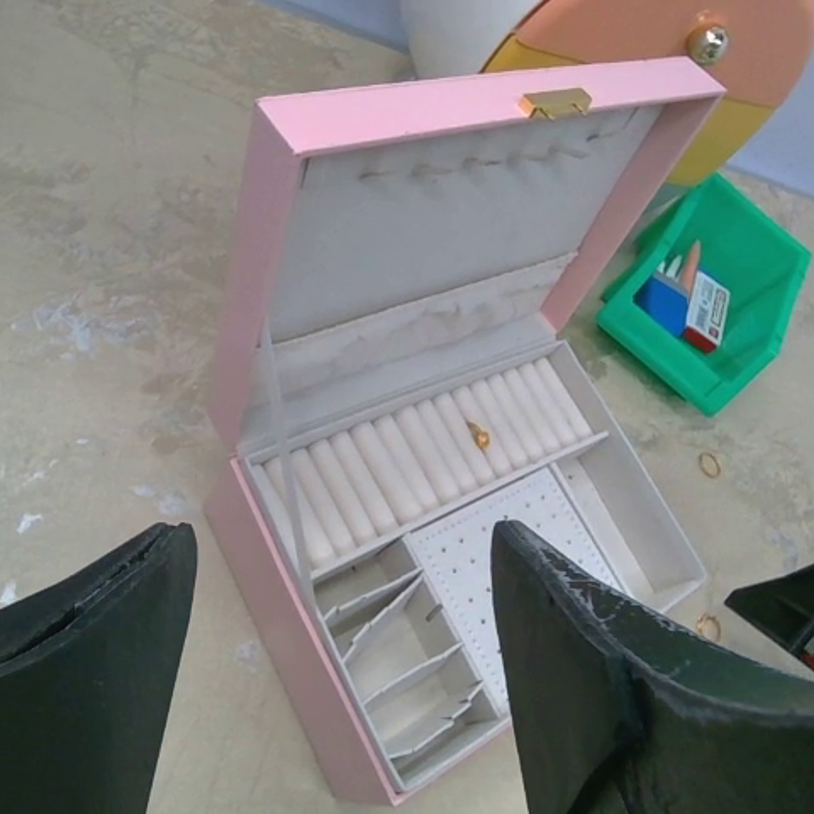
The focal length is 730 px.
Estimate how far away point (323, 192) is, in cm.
25.9
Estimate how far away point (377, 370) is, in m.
0.394
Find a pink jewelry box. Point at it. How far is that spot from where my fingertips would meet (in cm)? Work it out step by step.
Where the fingertips would meet: at (340, 537), depth ≈ 14.8 cm
Pink jewelry box: at (445, 195), depth ≈ 30.4 cm
Ahead = object depth - fingertip depth = 30.4 - 14.8 = 15.6 cm
Right of the fingertips ≈ 3.5 cm
Down from the fingertips ≈ -11.6 cm
Total distance = √(ahead² + right² + down²) = √(15.6² + 3.5² + (-11.6)²) = 19.8 cm
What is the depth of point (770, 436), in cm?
61.8
